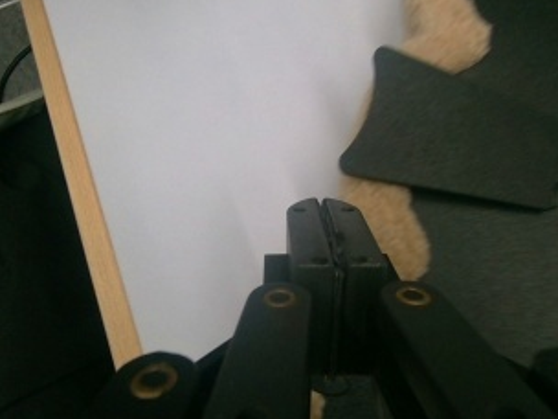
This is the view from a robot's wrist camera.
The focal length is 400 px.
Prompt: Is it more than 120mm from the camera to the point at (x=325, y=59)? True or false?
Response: true

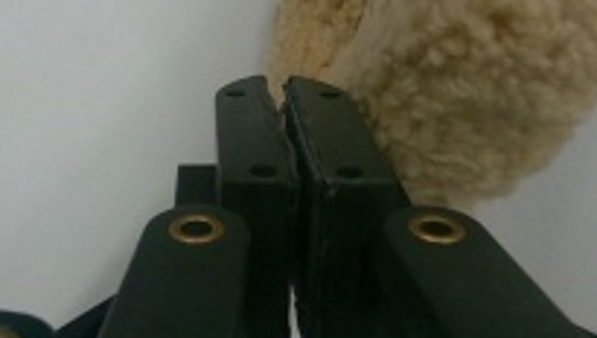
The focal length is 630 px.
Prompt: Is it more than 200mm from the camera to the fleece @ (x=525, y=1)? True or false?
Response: false

